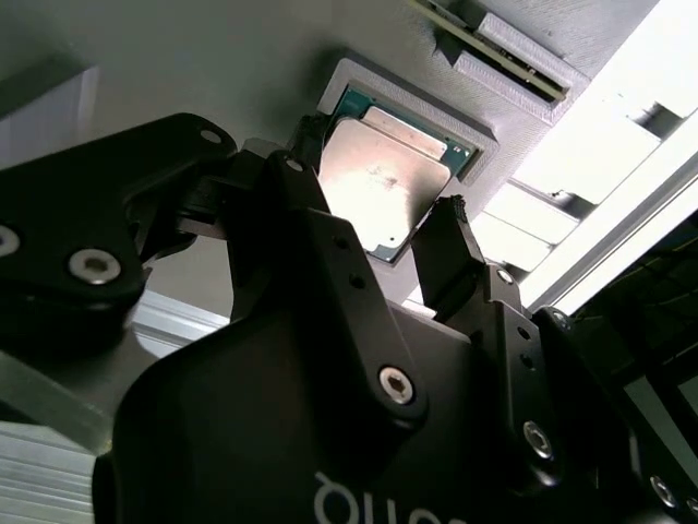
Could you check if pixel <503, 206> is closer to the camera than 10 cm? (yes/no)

no

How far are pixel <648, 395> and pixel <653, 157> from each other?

164.3 cm

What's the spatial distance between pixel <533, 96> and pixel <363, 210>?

6.3 cm

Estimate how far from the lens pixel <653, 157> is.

16.0 cm

